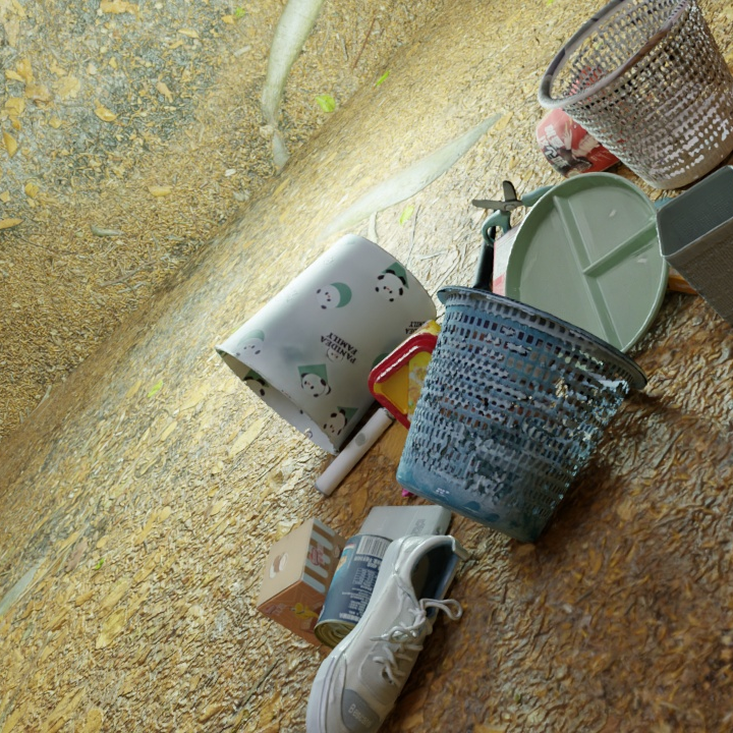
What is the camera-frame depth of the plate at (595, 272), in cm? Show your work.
Edges: (615, 174), (615, 348)
True size across the view ≈ 19.6 cm
Apparent size = 348 − 174 = 174 px
Focal length ≈ 930 px
Depth = focal length × true size ÷ apparent size = 930 × 19.6 ÷ 174 = 104.8 cm
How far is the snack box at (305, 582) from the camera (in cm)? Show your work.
Edges: (317, 519), (291, 631)
True size across the view ≈ 13.1 cm
Apparent size = √((317 − 291)² + (631 − 519)²) = 115 px
Depth = focal length × true size ÷ apparent size = 930 × 13.1 ÷ 115 = 105.9 cm
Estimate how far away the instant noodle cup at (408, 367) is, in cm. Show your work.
Edges: (436, 320), (398, 422)
True size across the view ≈ 14.1 cm
Apparent size = √((436 − 398)² + (422 − 320)²) = 109 px
Depth = focal length × true size ÷ apparent size = 930 × 14.1 ÷ 109 = 120.3 cm
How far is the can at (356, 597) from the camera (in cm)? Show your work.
Edges: (370, 534), (329, 647)
True size across the view ≈ 12.8 cm
Apparent size = √((370 − 329)² + (647 − 534)²) = 120 px
Depth = focal length × true size ÷ apparent size = 930 × 12.8 ÷ 120 = 99.2 cm
